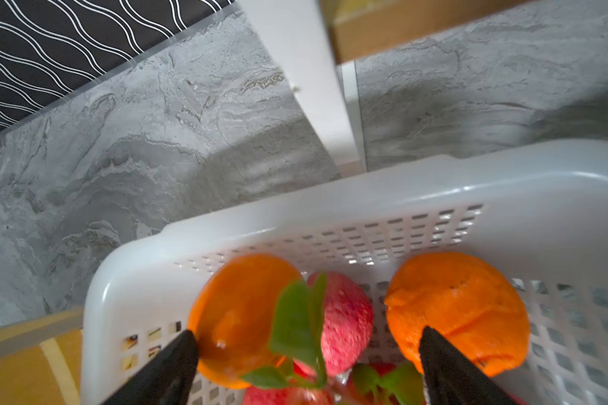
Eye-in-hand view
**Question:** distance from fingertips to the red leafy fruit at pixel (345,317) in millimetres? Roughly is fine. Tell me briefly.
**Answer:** 53 millimeters away.

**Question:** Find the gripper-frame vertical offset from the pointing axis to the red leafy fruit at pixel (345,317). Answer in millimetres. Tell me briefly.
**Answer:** It's 31 millimeters down in the gripper's frame.

